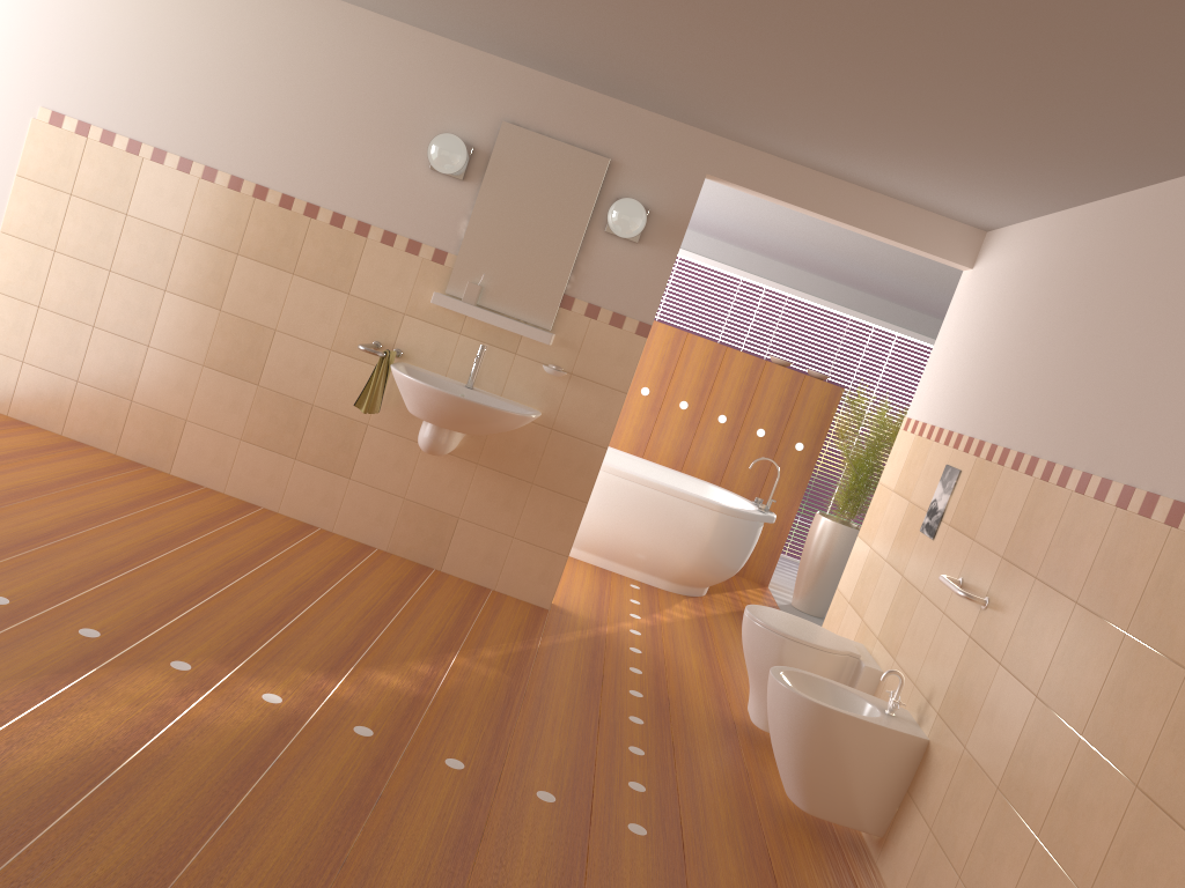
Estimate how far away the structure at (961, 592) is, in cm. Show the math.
Edges: (941, 574), (987, 606)
Physical span ≈ 17.9 cm
Span in pixels = √((987 - 941)² + (606 - 574)²) = 56 px
Focal length ≈ 1030 px
Distance = focal length × physical span / span in pixels = 1030 × 17.9 / 56 = 329.2 cm
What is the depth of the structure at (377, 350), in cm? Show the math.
Edges: (362, 344), (400, 357)
Physical span ≈ 17.5 cm
Span in pixels = √((400 - 362)² + (357 - 344)²) = 40 px
Distance = focal length × physical span / span in pixels = 1030 × 17.5 / 40 = 450.6 cm
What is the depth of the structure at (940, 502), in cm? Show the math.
Edges: (953, 466), (927, 534)
Physical span ≈ 27.5 cm
Span in pixels = √((953 - 927)² + (534 - 466)²) = 73 px
Distance = focal length × physical span / span in pixels = 1030 × 27.5 / 73 = 388.0 cm
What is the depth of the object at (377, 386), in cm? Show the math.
Edges: (397, 351), (363, 413)
Physical span ≈ 31.1 cm
Span in pixels = √((397 - 363)² + (413 - 351)²) = 71 px
Distance = focal length × physical span / span in pixels = 1030 × 31.1 / 71 = 451.2 cm
